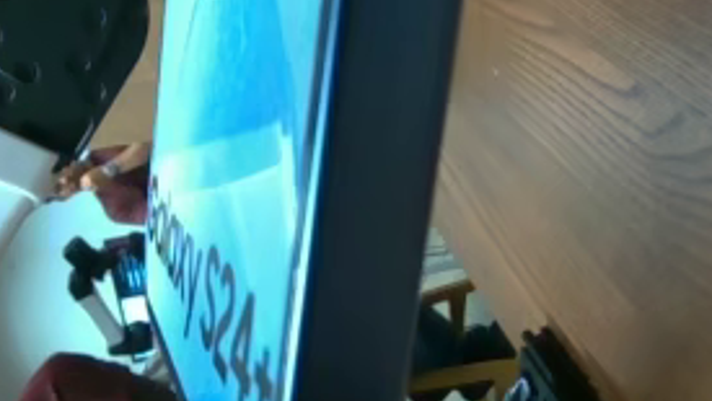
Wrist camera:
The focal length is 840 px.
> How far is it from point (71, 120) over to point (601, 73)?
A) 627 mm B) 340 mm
B)
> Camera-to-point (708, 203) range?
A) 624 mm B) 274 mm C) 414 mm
C)
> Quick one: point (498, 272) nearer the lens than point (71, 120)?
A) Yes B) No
B)
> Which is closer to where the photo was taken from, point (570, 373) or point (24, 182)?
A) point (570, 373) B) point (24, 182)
B)
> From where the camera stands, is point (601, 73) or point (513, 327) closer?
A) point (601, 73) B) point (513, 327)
A)
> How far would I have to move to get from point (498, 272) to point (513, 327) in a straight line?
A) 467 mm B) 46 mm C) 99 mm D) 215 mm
B)
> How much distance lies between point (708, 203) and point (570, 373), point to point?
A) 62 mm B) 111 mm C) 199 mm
C)
